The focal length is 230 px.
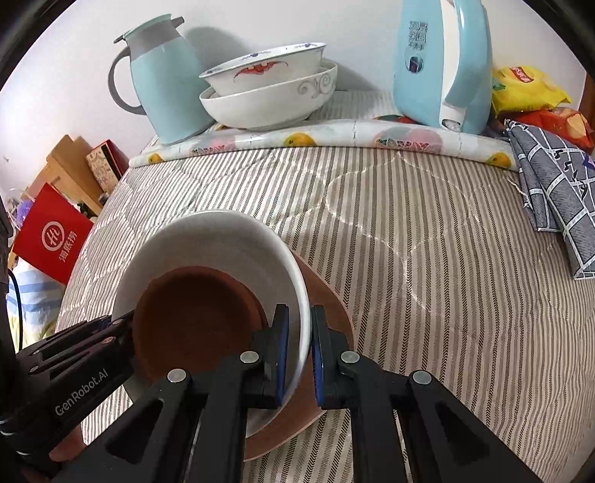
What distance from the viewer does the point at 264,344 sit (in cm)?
8.5

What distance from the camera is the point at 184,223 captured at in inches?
5.15

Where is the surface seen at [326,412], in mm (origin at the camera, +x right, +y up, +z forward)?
(19, -112, 124)

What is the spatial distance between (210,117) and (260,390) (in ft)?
1.357

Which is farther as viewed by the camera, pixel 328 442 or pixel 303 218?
pixel 303 218

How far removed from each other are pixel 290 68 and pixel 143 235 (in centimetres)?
26.4

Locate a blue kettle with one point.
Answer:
(443, 61)

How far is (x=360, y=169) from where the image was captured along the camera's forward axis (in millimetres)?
231

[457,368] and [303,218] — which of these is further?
[303,218]

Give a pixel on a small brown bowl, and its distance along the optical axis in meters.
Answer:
[196,316], 0.122 meters

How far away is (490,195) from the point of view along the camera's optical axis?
184mm

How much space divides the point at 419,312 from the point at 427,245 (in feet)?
0.190

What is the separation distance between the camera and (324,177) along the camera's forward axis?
0.233 metres

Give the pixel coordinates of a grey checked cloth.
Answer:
[557, 191]

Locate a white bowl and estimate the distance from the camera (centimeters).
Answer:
[215,240], 14.1 centimeters

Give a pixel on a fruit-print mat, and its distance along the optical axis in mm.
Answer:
[333, 137], 241 mm

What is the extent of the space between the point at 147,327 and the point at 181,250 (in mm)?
55

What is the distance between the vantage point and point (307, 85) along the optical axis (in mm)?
215

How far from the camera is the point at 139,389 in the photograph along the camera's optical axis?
0.085 meters

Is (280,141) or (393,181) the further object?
(280,141)

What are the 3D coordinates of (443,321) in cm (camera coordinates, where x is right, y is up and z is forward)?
(10.6, -5.7, 13.9)

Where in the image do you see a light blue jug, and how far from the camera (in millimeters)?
[162,88], 263 millimeters

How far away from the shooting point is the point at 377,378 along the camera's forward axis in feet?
0.208
